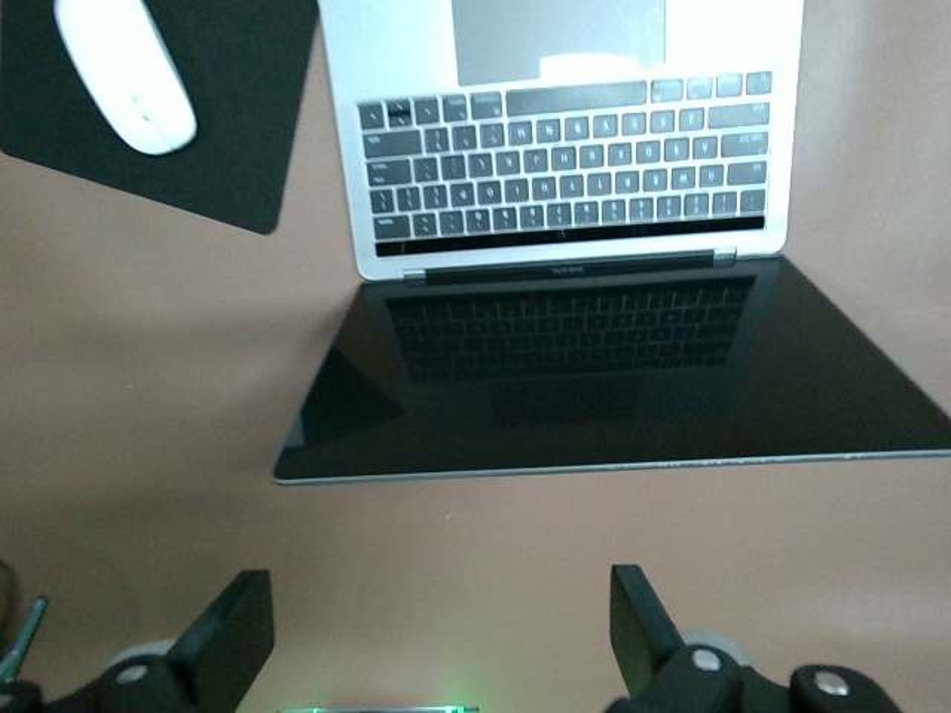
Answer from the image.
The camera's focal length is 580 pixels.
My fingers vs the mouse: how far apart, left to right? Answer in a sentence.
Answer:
To line the gripper up with the mouse, it needs to move 8.9 inches left.
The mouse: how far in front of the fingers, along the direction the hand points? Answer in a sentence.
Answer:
In the gripper's forward direction, the gap from the tips to the mouse measures 8.9 inches.
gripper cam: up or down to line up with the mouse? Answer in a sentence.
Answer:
For the fingers to point right at the mouse, the wrist-cam view says move up.
